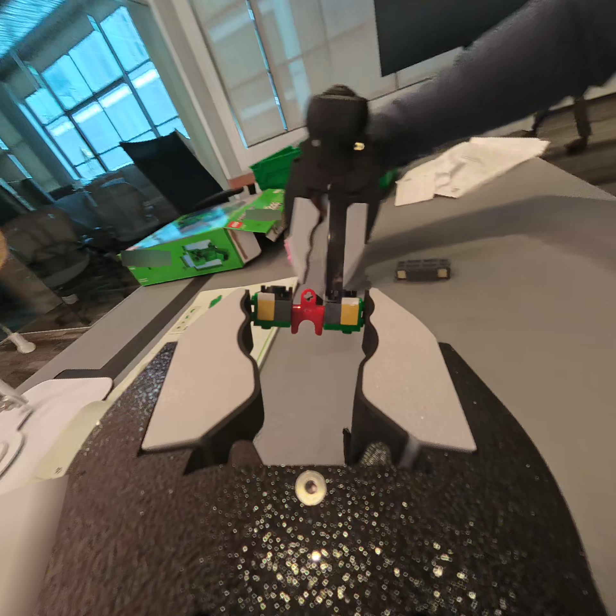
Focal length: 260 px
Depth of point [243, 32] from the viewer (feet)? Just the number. 10.5
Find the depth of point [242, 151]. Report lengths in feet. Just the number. 13.2
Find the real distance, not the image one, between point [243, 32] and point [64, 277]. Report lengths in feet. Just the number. 11.7
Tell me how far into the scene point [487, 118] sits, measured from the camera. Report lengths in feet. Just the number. 0.9
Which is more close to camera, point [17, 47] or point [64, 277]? point [64, 277]
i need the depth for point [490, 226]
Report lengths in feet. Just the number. 1.1
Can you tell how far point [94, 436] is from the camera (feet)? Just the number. 0.2
